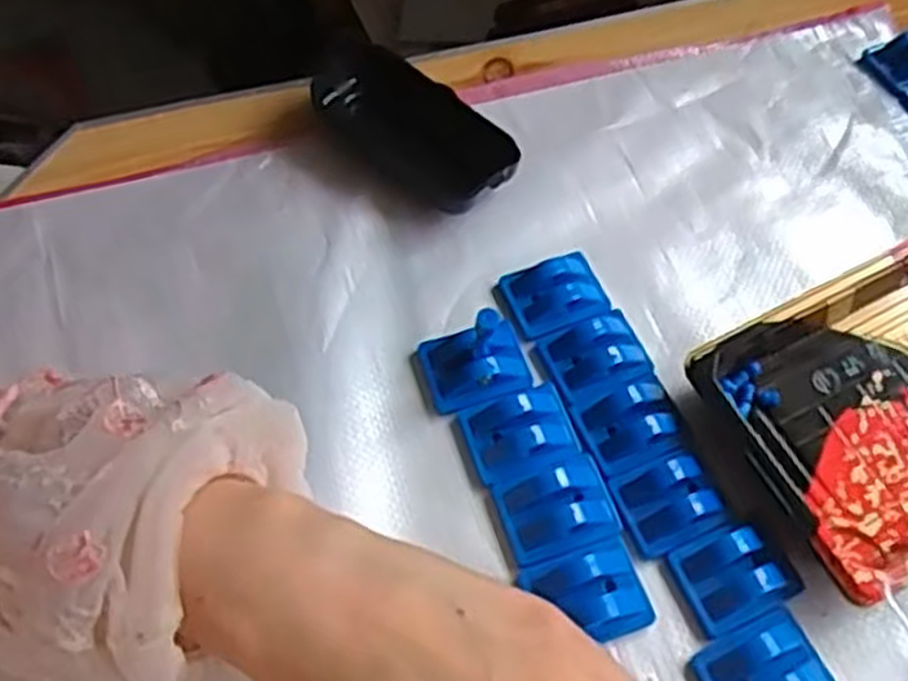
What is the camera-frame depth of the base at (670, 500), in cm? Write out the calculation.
Edges: (625, 529), (712, 481)
Physical span parallel to the image plane ≈ 4.0 cm
Span in the image = sqrt((712 - 625)^2 + (529 - 481)^2) = 99 px
Focal length ≈ 940 px
Distance from the camera = focal length * physical span / span in the image = 940 * 4.0 / 99 = 38.0 cm
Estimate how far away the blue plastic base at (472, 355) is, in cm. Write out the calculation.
Edges: (420, 386), (521, 345)
Physical span parallel to the image plane ≈ 4.6 cm
Span in the image = sqrt((521 - 420)^2 + (386 - 345)^2) = 109 px
Distance from the camera = focal length * physical span / span in the image = 940 * 4.6 / 109 = 39.7 cm
